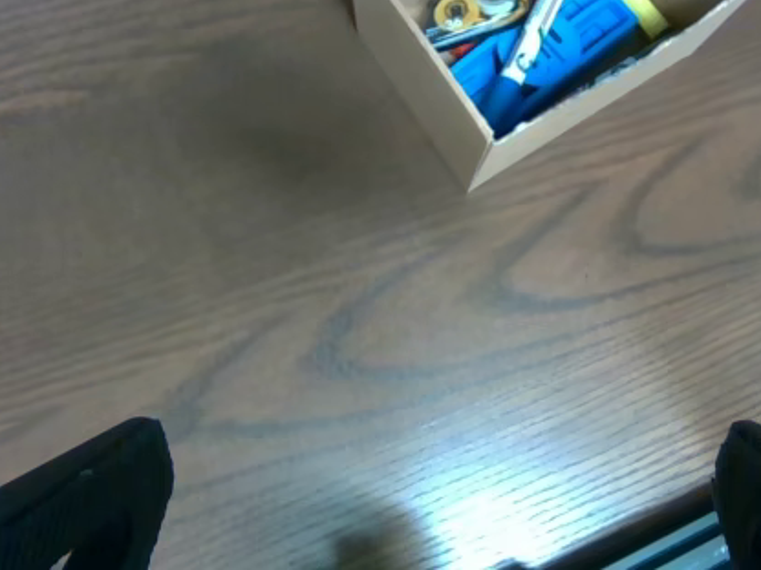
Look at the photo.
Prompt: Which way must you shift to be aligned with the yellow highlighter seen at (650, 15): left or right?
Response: right

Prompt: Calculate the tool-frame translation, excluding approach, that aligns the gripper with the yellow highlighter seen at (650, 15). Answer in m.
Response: right 0.145 m, up 0.033 m

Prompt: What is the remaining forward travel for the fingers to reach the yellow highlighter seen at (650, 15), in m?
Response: 0.361 m

